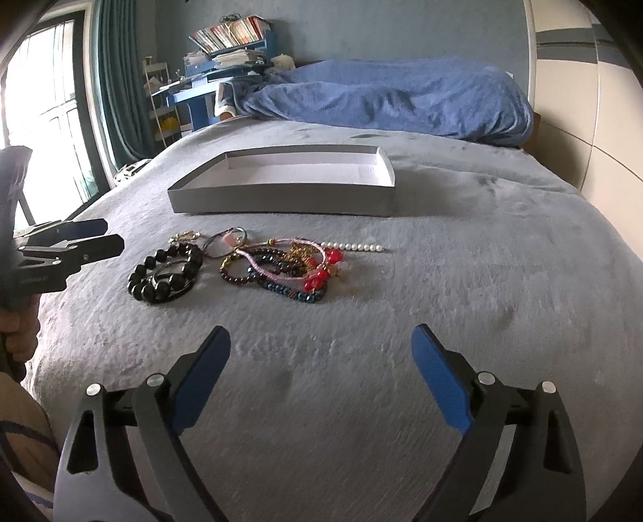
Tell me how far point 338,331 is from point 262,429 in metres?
0.079

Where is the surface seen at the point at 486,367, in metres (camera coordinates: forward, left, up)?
(0.121, -0.107, -0.066)

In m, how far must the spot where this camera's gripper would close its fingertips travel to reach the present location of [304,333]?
0.031

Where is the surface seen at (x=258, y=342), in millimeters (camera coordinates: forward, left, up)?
(151, 39, -51)

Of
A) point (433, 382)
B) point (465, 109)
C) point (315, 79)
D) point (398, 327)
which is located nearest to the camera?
point (433, 382)

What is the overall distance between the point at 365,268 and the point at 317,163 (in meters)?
0.280

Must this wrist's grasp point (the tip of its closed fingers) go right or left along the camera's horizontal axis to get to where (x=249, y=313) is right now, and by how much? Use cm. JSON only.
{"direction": "left", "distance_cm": 5.1}

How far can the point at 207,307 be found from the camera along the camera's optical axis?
0.176 m

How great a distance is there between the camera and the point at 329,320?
0.164 metres

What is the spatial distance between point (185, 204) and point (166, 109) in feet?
7.254

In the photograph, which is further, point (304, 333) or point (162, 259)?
point (162, 259)

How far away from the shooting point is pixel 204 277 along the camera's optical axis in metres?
0.203

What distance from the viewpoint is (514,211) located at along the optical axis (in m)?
0.275

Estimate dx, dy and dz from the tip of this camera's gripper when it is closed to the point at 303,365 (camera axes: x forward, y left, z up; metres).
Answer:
(0.009, 0.010, -0.024)

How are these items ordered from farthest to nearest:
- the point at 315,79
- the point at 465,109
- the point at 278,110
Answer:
the point at 315,79 → the point at 278,110 → the point at 465,109

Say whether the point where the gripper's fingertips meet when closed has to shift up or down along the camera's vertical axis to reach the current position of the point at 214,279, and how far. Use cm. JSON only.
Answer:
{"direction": "up", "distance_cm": 2.3}

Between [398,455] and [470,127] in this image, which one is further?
[470,127]

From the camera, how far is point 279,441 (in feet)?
0.330

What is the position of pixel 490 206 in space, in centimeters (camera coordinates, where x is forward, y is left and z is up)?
(28.6, -24.5, 8.2)

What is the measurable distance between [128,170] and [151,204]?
5.210 ft

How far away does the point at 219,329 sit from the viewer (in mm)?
101

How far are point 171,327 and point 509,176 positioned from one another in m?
0.638

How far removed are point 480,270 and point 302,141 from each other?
53.0cm

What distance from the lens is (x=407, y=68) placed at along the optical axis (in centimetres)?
81.4

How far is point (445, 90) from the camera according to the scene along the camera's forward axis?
701mm

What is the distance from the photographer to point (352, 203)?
0.850 ft

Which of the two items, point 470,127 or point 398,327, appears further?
point 470,127
